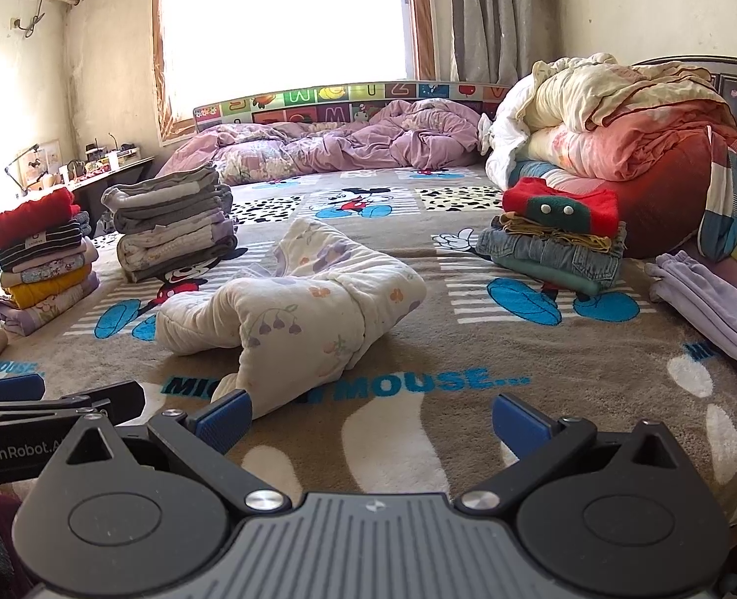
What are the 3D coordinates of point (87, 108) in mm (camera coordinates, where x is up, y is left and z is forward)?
(1220, 1779, 1579)

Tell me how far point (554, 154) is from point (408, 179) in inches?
22.03

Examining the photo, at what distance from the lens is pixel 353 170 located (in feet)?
4.871

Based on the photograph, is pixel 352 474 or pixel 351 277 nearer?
pixel 352 474

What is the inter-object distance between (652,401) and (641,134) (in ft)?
1.826

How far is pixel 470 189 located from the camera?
1044 mm

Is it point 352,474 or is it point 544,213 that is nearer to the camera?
point 352,474

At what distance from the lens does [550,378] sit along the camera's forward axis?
31.8 cm

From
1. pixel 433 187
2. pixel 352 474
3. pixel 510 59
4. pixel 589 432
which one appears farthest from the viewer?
pixel 510 59

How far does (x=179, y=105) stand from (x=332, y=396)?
2113 mm

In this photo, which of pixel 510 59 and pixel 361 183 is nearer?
pixel 361 183

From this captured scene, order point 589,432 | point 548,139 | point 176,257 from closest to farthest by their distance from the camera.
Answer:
1. point 589,432
2. point 176,257
3. point 548,139

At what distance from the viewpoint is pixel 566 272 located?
0.470m

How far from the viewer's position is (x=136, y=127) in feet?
5.528

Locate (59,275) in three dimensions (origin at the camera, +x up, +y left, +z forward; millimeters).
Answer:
(49, 581, 510)

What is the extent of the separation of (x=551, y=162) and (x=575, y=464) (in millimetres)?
958

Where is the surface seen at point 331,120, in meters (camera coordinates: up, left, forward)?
(0.914, 0.190, 1.720)

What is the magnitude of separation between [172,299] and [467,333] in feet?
1.109

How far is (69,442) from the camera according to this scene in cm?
6.1

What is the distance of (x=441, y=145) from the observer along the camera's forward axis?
1.386 metres

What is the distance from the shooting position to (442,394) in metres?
0.317

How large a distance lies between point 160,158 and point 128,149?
0.714 ft

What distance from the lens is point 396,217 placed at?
0.807 metres
